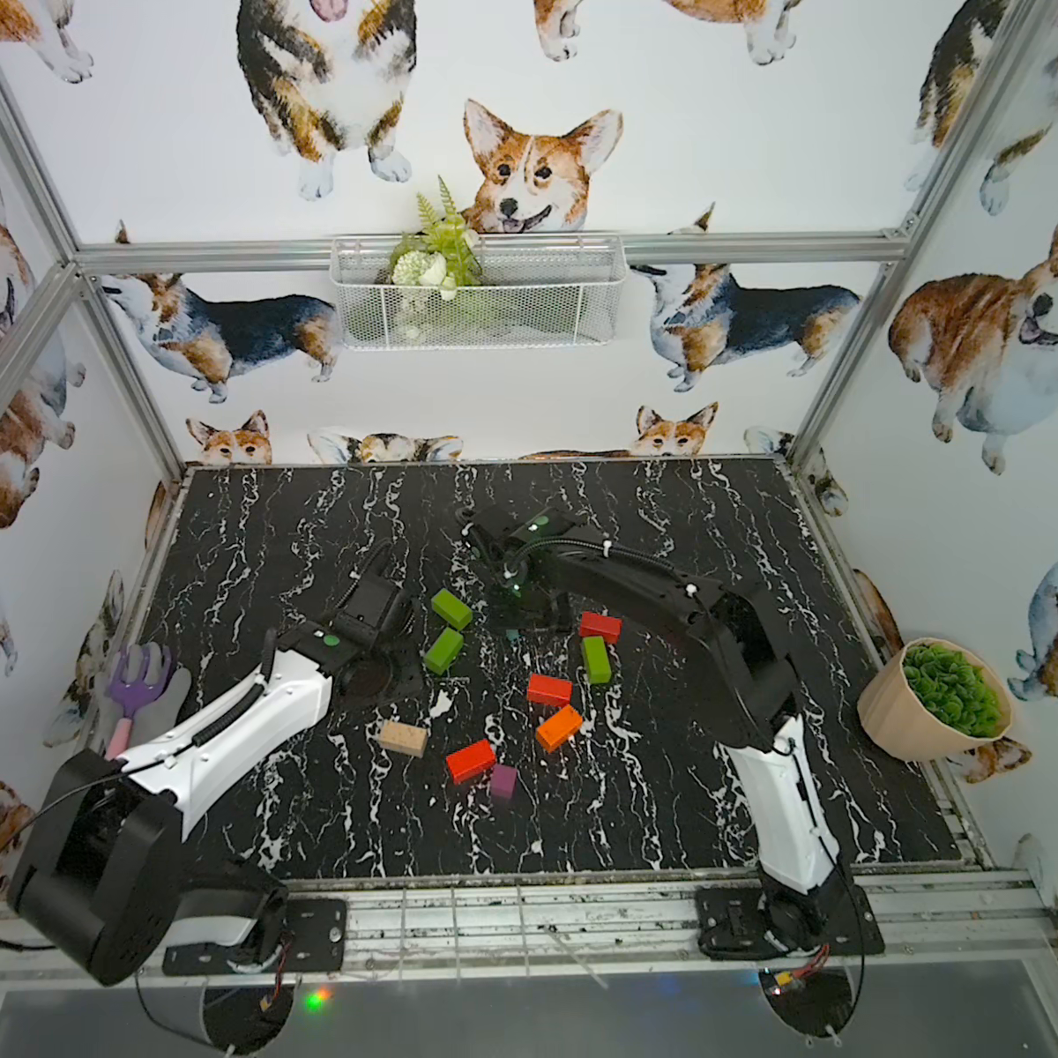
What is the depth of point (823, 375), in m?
1.15
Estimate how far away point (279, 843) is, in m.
0.82
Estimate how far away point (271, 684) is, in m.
0.56
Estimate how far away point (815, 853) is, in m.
0.64
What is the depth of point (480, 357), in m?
1.12
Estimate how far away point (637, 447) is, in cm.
127.5
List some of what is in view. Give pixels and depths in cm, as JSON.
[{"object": "red block", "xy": [466, 763], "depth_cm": 86.2}, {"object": "white wire basket", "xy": [555, 294], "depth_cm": 86.7}, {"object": "natural wood block", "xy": [406, 739], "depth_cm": 87.8}, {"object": "red block", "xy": [546, 690], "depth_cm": 92.6}, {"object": "orange block", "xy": [561, 728], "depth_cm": 88.7}, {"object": "purple cube block", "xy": [505, 778], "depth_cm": 86.7}]
